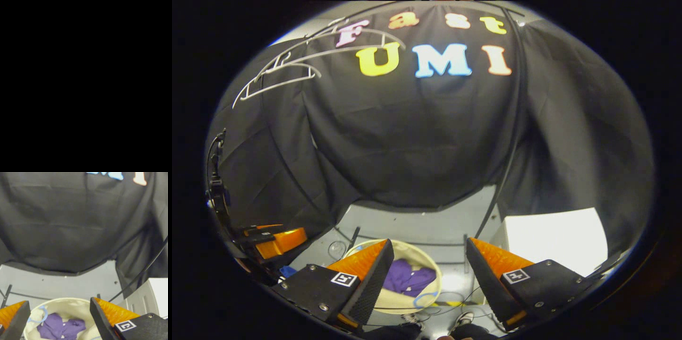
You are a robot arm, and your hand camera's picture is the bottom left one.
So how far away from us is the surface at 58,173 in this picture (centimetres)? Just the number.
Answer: 66.8
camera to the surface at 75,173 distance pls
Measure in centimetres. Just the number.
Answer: 69.5
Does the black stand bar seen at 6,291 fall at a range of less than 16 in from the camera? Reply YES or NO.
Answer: NO
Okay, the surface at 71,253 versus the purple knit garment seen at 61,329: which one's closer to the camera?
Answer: purple knit garment seen at 61,329
